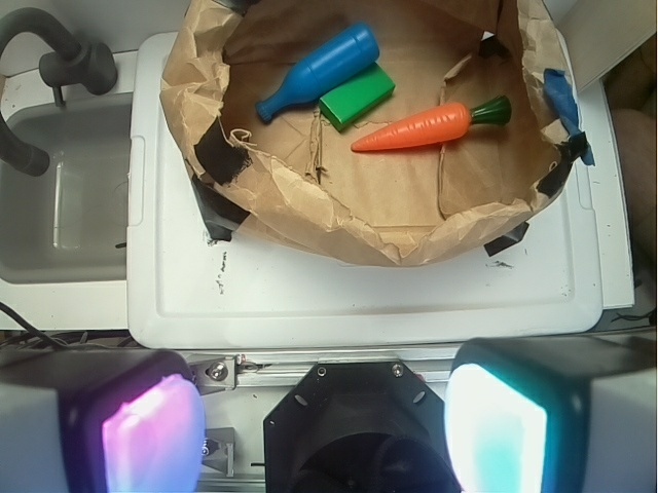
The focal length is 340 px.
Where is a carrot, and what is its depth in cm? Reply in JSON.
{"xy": [446, 122], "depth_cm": 26.5}
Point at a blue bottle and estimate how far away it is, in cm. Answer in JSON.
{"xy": [353, 50], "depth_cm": 26.3}
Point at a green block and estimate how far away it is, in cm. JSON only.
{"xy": [348, 102], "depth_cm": 28.0}
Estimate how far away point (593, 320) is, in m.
0.28
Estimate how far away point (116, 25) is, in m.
0.30
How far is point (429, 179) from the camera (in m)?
0.29
